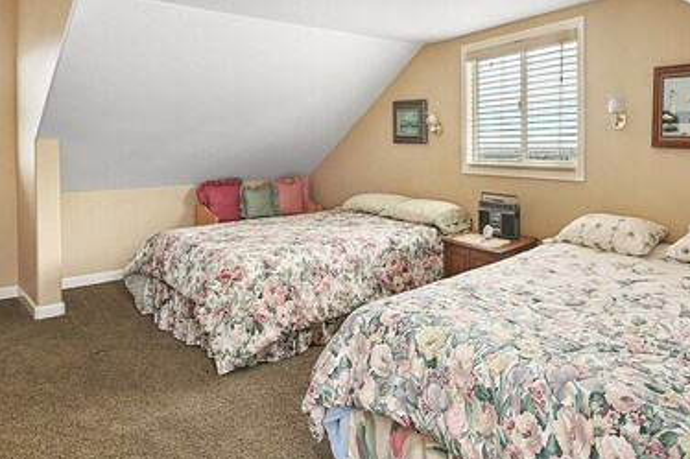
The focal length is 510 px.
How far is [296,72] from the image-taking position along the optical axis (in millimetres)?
4338

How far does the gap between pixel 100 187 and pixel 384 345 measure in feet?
13.1

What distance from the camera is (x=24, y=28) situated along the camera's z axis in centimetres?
413

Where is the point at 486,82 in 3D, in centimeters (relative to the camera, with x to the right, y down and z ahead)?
(115, -121, 401)

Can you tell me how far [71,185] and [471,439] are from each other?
4.43m

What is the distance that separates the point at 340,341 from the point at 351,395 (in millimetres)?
207

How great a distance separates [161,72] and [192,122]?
76 centimetres

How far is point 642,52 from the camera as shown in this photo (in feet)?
9.55

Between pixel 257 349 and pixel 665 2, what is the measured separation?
3175mm

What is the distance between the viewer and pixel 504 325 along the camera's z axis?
1821 millimetres

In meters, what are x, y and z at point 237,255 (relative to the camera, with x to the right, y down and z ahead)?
(-0.68, 0.15, 3.38)

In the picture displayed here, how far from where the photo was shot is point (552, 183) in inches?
141

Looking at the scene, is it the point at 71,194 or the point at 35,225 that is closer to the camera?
the point at 35,225

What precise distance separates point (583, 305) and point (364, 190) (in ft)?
11.7

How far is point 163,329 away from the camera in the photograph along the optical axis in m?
3.98

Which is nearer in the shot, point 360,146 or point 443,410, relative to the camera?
point 443,410

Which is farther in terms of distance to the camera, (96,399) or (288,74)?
(288,74)

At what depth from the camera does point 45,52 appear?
11.9ft

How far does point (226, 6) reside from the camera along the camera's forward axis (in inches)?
132

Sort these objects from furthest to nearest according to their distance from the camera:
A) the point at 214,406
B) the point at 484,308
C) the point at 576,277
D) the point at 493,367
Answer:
the point at 214,406
the point at 576,277
the point at 484,308
the point at 493,367

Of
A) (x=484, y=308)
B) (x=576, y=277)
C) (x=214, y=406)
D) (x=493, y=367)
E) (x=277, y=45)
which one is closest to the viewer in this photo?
(x=493, y=367)

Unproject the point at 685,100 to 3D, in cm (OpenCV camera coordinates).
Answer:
(196, -74, 276)

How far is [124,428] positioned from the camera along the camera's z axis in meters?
2.67
